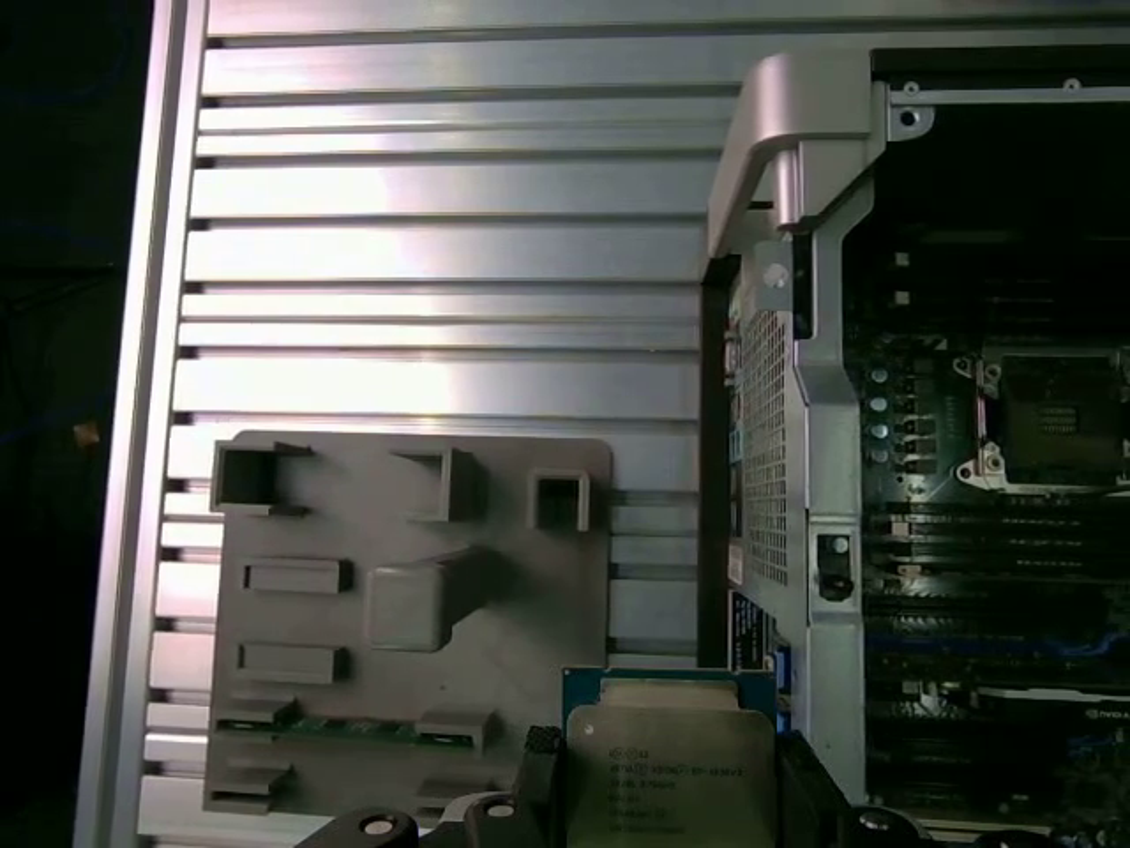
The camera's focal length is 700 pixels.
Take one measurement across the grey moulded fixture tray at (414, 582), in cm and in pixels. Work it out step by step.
Physical span ≈ 21.4 cm
Edges: (218, 622), (606, 633)
Span in the image = √((606 − 218)² + (633 − 622)²) = 388 px
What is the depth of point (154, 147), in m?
0.427
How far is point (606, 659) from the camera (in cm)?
36.9
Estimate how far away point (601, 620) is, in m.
0.370
